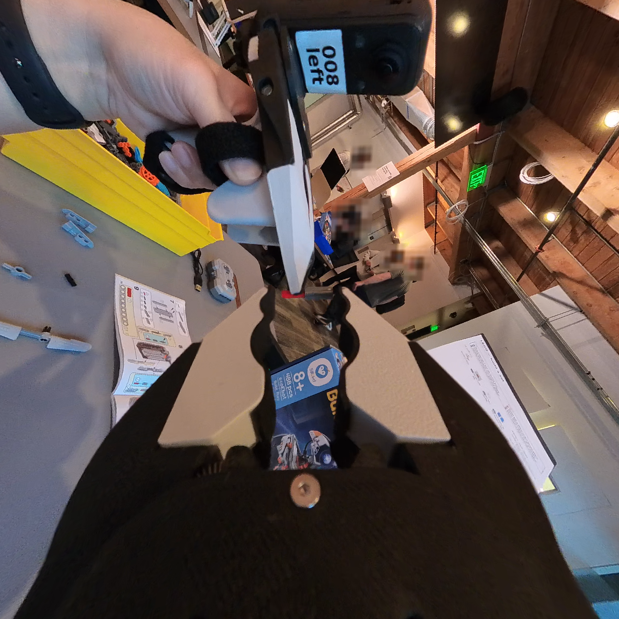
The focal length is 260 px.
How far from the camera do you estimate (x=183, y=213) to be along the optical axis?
0.441 m

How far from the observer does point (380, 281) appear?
12.481 ft

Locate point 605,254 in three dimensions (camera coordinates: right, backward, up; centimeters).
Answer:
(337.5, -296.3, 62.7)

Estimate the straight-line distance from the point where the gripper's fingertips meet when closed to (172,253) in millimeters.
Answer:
472

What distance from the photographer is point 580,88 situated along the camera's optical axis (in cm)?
241.8

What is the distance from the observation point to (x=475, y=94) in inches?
108.08

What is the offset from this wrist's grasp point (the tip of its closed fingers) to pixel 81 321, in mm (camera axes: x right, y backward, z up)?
(-275, -162, -28)

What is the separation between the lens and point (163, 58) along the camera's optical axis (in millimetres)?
134

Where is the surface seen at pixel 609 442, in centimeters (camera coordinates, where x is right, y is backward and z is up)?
(367.7, -318.3, -163.0)

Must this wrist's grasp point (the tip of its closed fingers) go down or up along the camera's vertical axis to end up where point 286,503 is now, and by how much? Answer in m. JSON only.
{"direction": "down", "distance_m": 0.049}

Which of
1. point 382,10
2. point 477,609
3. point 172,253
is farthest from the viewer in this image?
point 172,253

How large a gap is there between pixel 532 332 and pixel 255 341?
504.3 centimetres

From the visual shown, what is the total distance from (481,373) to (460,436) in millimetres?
578

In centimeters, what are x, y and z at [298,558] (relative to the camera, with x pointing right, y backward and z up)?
(-0.2, -4.2, -4.0)

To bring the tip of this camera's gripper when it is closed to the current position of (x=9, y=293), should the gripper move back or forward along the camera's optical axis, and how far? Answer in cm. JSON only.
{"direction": "forward", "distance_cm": 11.2}

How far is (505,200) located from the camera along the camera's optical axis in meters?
3.994

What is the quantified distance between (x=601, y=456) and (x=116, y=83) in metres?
5.142

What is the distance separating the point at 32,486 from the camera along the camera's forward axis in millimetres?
223

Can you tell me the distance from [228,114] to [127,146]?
0.490 m

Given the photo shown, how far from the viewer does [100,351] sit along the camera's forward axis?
1.049 ft

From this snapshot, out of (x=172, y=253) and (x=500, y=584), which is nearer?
(x=500, y=584)

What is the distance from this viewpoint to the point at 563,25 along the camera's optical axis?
7.633ft

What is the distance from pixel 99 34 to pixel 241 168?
96mm

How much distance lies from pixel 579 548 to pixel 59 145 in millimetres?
5338

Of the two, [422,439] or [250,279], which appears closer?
[422,439]

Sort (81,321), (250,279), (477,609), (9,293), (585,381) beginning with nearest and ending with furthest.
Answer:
(477,609) < (9,293) < (81,321) < (250,279) < (585,381)

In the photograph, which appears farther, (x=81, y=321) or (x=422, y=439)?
(x=81, y=321)
